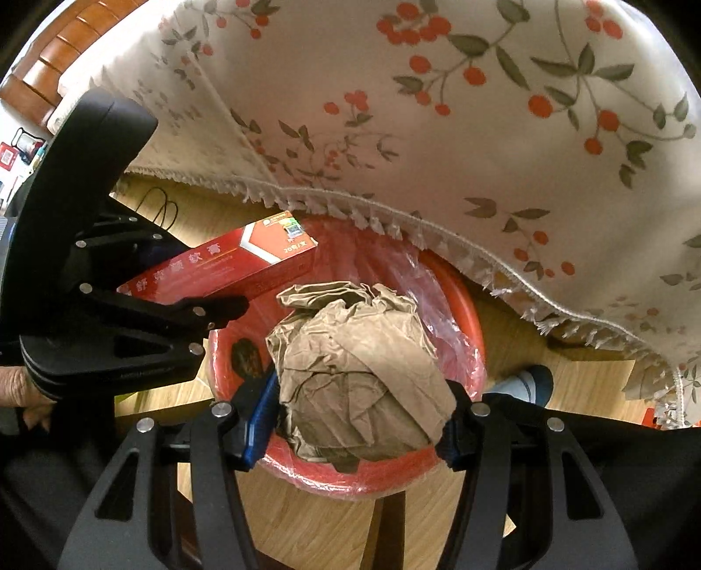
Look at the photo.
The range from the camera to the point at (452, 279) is 9.7 inches.
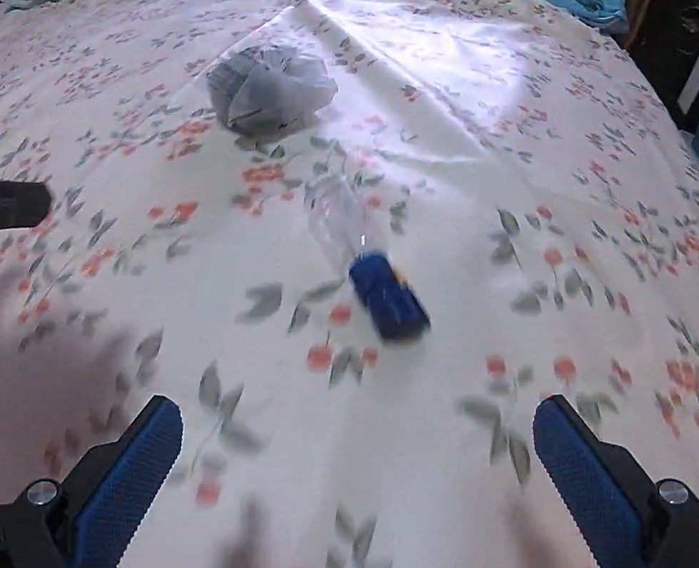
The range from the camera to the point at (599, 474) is 2.9 inches.
